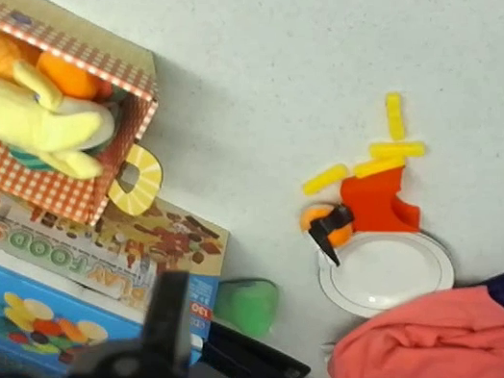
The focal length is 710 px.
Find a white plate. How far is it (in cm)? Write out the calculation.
Location: (395, 267)
Endpoints: (323, 290), (441, 247)
Span in pixels = sqrt((441 - 323)**2 + (290 - 247)**2) = 126 px
Actual span ~ 14.7 cm
Depth = focal length * actual span / span in pixels = 710 * 14.7 / 126 = 82.8 cm
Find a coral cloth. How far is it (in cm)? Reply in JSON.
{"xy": [442, 376], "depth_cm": 87.0}
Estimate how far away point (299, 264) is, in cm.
85.1
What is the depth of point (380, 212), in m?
0.74
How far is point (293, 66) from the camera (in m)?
0.67
